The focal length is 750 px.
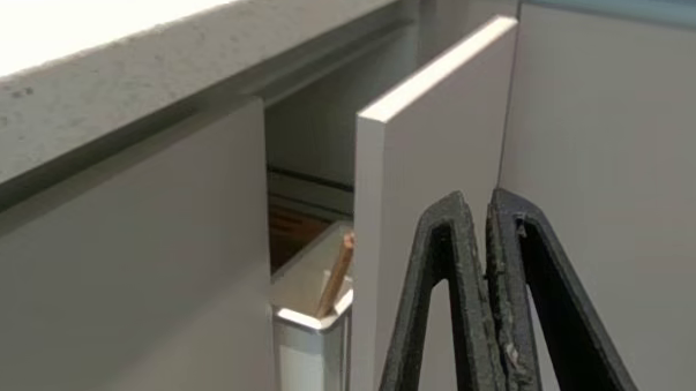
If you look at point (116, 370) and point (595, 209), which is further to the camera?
point (595, 209)

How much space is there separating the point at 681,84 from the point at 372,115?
39.7 cm

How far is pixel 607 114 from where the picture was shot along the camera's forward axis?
75.0 centimetres

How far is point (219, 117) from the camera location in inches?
18.11

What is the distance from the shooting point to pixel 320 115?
81.0cm

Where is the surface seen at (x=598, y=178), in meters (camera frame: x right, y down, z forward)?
(0.267, -0.018, 0.779)

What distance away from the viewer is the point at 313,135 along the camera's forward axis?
2.699 feet

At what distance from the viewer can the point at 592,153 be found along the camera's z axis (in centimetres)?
77.2

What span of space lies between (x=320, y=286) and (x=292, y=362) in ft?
0.300

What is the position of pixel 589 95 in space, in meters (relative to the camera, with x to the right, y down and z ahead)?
(0.246, -0.102, 0.752)

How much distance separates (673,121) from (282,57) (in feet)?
1.369

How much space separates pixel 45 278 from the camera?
362 millimetres

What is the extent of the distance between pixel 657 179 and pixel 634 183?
0.024 m

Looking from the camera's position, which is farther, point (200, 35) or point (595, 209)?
point (595, 209)

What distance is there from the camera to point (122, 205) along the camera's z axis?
398 millimetres

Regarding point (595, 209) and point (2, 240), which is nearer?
point (2, 240)

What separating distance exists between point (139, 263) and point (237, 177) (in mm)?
97

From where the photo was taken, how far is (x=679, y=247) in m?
0.767

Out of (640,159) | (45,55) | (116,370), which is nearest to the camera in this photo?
(45,55)

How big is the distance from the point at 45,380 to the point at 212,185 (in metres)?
0.151

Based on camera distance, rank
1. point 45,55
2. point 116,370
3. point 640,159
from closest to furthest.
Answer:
point 45,55
point 116,370
point 640,159

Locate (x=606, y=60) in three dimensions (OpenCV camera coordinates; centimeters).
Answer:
(25.6, -13.4, 73.0)

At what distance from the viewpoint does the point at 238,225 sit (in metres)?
0.508
